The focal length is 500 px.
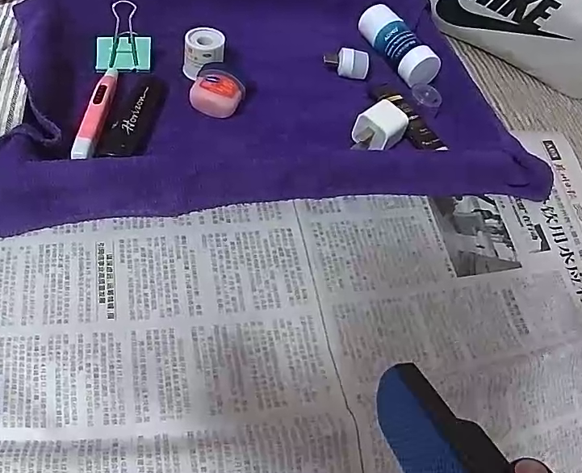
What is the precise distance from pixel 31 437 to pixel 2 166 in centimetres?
15.0

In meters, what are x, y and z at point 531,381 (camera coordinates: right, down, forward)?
(0.153, 0.087, 0.275)

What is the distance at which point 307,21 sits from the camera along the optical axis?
41.3 cm

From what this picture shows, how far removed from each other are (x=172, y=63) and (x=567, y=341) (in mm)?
348

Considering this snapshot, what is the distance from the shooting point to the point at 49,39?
1.033ft

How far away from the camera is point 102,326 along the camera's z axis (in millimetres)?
245

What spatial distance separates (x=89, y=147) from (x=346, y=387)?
0.678 feet

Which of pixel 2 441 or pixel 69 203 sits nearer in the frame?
pixel 2 441

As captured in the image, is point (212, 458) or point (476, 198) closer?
point (212, 458)

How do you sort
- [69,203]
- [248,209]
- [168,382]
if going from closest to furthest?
[168,382] → [69,203] → [248,209]

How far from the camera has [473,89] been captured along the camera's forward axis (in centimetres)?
36.6

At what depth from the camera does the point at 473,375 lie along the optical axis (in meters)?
0.271

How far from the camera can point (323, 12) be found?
415mm

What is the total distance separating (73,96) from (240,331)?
205mm

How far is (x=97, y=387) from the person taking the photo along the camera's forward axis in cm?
22.5

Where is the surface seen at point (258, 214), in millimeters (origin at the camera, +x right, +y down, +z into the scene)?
(-20, -14, 305)

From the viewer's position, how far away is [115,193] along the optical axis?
266mm

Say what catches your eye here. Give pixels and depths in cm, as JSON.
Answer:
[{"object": "black stick", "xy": [133, 127], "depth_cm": 30.1}, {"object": "purple towel", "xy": [257, 169], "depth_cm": 28.1}]
